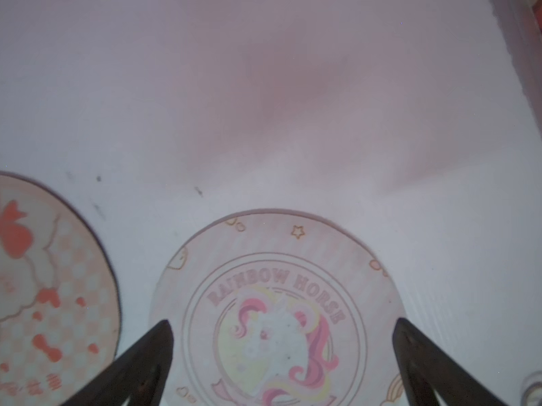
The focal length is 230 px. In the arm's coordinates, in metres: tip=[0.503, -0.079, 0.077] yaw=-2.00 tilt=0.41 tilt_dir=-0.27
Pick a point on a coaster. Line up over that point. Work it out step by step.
Coaster: at (278, 300)
Going straight down, the gripper lands at: (294, 278)
Error right in the image ~ -0.010 m
Error up in the image ~ -0.014 m
Image right, in the arm's axes = (cos(yaw), sin(yaw)) = (cos(-2.00), sin(-2.00)) = (-0.416, -0.909)
Image up, in the arm's axes = (-sin(yaw), cos(yaw)) = (0.909, -0.416)
Move = error right * image right + error up * image up = -0.010 * (-0.416, -0.909) + (-0.014) * (0.909, -0.416) = (-0.009, 0.015) m
Goal = tip + move = (0.503, -0.079) + (-0.009, 0.015) = (0.494, -0.064) m
Length of the move = sqrt((-0.009)**2 + 0.015**2) = 0.017 m
Lined up to begin with (within 0.02 m)? 0.017 < 0.02, so yes
